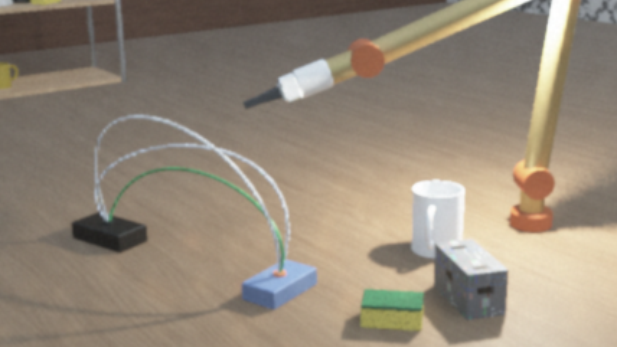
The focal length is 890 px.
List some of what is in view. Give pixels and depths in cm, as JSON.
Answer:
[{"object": "sponge", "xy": [392, 310], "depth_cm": 130.2}, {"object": "mug", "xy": [436, 215], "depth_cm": 153.7}]

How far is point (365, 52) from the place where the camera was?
1554 millimetres

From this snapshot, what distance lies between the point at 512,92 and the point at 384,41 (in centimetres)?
132.2

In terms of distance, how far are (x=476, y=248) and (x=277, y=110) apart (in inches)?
51.39

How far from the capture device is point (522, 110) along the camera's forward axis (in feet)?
8.442

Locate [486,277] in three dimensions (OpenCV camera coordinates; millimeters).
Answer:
(264, 154, 1323)

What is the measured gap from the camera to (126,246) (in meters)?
1.611

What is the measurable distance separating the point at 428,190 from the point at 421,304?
0.349 m

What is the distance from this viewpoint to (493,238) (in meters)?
1.646

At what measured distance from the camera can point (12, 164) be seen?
7.027 ft

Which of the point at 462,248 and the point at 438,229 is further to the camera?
the point at 438,229

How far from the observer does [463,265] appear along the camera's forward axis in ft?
4.415

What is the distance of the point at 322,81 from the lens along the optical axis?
1563 mm

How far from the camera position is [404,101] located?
2.703m

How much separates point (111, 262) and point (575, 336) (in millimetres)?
787

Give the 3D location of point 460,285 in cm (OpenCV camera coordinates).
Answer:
(23.0, 17.0, 134.5)
